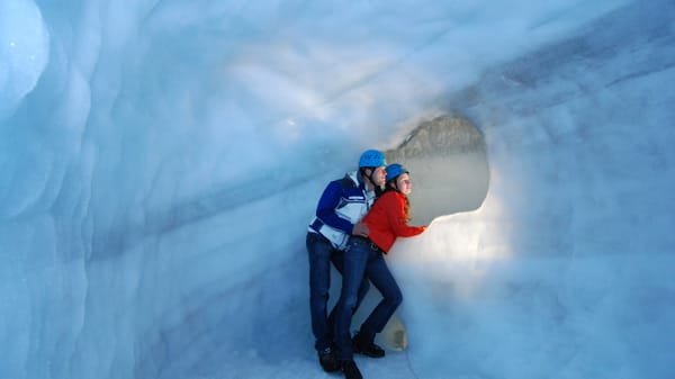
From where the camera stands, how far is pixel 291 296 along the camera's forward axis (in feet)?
11.0

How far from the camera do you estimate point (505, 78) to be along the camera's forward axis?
3041mm

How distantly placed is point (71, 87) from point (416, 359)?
1.96 meters

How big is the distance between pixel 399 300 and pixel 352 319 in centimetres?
39

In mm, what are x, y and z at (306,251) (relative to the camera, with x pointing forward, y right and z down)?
(3367, -165, 330)

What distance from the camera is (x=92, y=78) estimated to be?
2291 mm

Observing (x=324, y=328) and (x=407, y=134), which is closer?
(x=324, y=328)

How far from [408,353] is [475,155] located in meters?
1.12

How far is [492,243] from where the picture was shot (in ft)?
9.90

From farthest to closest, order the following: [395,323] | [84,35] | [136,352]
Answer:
[395,323]
[136,352]
[84,35]

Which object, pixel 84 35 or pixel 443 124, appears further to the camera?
pixel 443 124

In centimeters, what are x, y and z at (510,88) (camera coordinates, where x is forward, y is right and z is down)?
(304, 83, -49)

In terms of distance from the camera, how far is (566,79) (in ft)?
9.37

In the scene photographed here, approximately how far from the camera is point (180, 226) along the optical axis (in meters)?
3.03

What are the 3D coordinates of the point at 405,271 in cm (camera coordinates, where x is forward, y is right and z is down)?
(319, 34, 42)

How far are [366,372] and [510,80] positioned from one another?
154 centimetres

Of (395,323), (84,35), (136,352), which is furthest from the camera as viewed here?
(395,323)

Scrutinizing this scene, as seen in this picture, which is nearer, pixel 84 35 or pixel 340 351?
pixel 84 35

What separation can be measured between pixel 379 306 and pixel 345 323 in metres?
0.24

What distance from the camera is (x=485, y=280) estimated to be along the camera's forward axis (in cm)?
301

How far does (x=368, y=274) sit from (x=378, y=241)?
198 mm

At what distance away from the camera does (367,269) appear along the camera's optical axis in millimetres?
3057

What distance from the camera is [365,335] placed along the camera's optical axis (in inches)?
121
